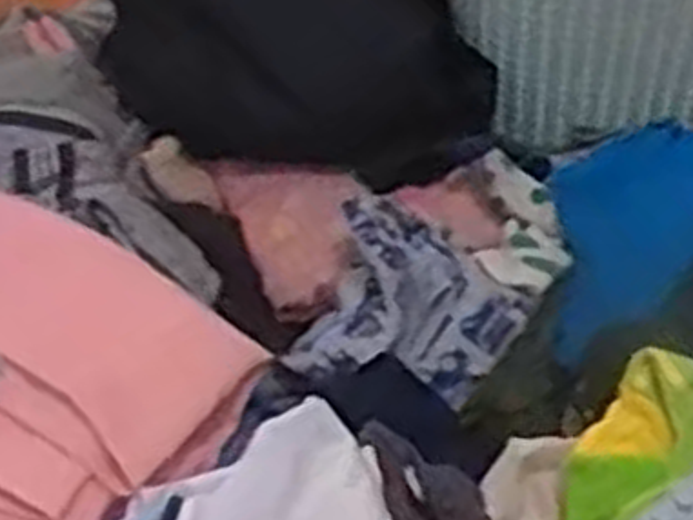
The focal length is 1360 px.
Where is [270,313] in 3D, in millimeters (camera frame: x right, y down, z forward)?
(-59, 41, 1078)

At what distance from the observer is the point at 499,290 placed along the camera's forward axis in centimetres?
102.8

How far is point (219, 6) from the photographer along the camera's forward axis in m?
1.181

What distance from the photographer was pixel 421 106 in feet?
3.888

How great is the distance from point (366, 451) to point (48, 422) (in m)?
0.201

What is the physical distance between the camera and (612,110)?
1153 mm

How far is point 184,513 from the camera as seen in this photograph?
863 mm

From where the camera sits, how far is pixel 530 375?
3.323 feet

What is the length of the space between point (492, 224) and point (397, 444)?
0.731 ft

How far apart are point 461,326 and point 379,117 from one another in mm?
249

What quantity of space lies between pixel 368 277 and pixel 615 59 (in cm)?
28.6

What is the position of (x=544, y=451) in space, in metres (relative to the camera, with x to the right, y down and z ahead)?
(0.134, 0.128, 0.925)

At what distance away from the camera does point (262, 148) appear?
3.973ft

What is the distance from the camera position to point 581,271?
1032mm

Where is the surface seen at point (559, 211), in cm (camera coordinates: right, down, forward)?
(16.9, -3.8, 107.3)

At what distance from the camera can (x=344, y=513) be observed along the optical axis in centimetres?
84.9
